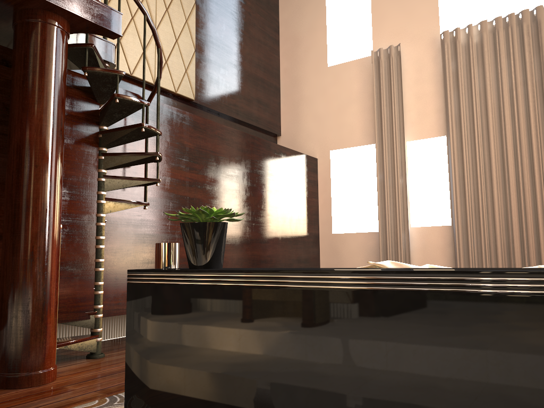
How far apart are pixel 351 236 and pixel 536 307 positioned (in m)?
5.26

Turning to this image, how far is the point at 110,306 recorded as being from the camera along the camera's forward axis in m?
3.53

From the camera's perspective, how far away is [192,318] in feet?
4.53

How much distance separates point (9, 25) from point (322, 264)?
451 centimetres

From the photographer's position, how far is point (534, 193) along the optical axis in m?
4.97

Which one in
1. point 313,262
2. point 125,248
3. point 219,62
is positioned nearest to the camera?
point 125,248

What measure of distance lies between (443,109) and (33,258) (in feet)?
15.5

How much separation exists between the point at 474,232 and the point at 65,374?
14.1 ft

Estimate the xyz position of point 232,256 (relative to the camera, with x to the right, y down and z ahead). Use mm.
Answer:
(-402, 532, 4790)

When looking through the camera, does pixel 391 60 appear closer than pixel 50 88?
No

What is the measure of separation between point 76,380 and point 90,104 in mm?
1941

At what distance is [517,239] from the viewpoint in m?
4.97

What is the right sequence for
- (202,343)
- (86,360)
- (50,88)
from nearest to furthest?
(202,343)
(50,88)
(86,360)

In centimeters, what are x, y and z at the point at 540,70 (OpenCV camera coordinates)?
(286, -142, 503)

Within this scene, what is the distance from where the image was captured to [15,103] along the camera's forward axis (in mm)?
2783

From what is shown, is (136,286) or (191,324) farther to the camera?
(136,286)

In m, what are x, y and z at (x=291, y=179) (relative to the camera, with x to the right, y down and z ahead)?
(0.25, -0.30, 5.89)

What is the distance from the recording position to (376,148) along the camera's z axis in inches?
234

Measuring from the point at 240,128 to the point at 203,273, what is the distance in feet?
16.3

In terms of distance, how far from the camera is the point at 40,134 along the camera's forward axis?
277 centimetres

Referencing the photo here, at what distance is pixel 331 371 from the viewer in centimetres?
112

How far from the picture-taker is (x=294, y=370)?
1179 mm

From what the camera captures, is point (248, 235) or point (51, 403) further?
point (248, 235)
